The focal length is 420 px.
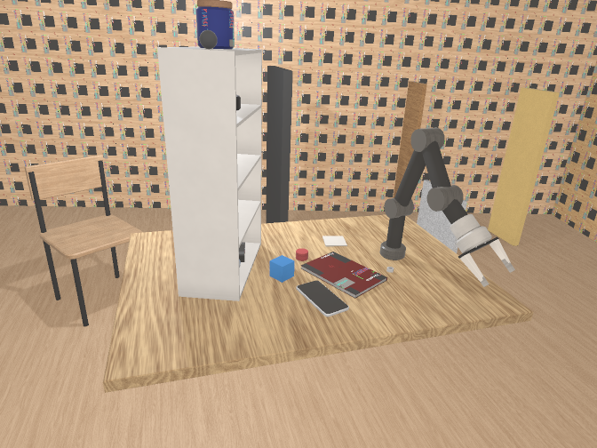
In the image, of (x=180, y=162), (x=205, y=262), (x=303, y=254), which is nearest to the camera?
(x=180, y=162)

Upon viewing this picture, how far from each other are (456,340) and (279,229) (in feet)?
4.87

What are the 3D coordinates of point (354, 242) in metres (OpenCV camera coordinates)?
(0.194, 0.063, 1.456)

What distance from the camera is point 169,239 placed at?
142.0 centimetres

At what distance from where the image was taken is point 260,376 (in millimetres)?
2122

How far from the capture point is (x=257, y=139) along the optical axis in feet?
4.16

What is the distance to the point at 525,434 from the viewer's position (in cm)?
185.1

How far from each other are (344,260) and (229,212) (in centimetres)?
45.2

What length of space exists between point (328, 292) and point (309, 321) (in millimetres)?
129

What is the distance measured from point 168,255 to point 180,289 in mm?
246

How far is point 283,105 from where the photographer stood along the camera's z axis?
2.64 m

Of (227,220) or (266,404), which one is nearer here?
(227,220)

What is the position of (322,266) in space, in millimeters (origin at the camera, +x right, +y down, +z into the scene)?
(70, 126, 1267)

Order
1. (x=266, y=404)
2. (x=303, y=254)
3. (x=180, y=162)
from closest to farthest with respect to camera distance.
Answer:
(x=180, y=162)
(x=303, y=254)
(x=266, y=404)

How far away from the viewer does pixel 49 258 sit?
2.55 metres

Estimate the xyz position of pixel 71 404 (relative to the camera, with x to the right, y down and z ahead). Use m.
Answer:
(-1.018, 0.811, 1.924)

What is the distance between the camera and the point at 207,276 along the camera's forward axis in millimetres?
1080

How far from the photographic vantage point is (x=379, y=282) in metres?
1.20

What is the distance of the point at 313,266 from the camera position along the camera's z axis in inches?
49.82

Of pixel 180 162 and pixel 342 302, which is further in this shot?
pixel 342 302

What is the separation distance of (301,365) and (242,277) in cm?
117.6

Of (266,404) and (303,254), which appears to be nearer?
(303,254)

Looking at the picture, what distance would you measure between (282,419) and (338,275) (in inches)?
39.28
